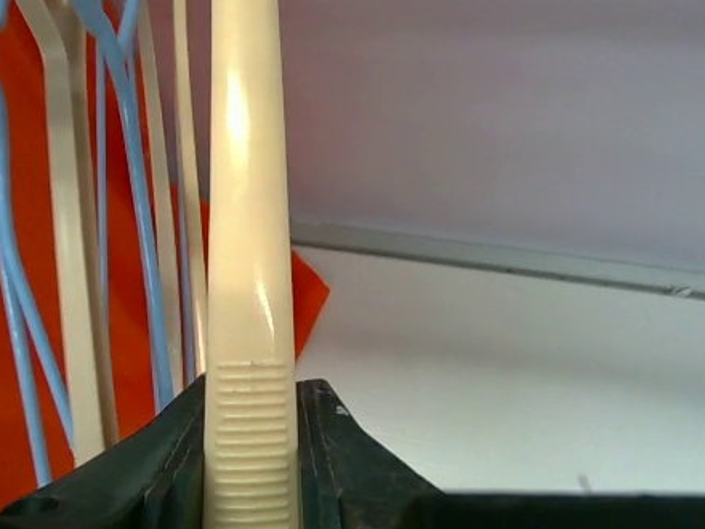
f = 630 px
the spot at pixel (322,295) distance from lens = 59.5 centimeters
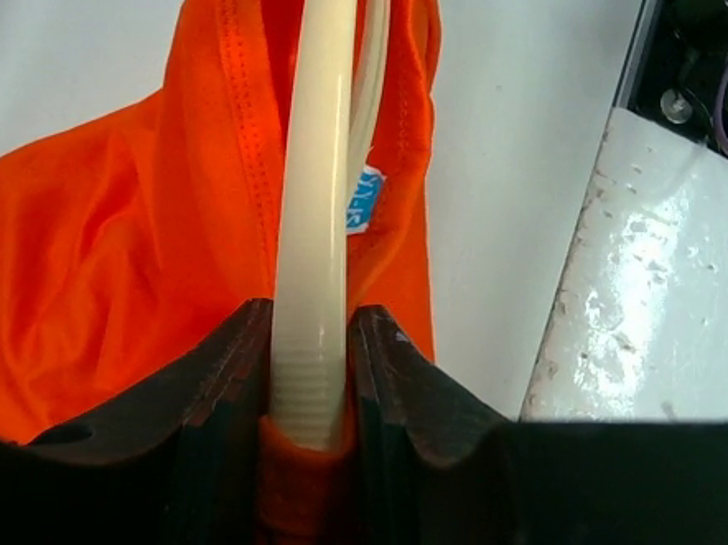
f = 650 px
the spot at pixel (330,0) distance from lens = 13.3 centimeters
